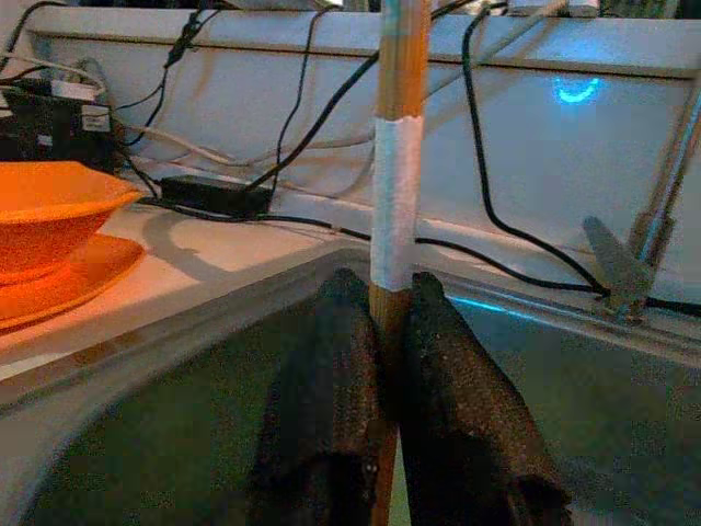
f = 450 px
the surface at <58, 418> depth from viewpoint: 174 millimetres.
viewer distance to the surface at <249, 29>: 497 millimetres.
range offset the surface at <305, 42> behind the surface at <167, 349>: 233 millimetres.
the surface at <142, 406> depth: 210 millimetres.
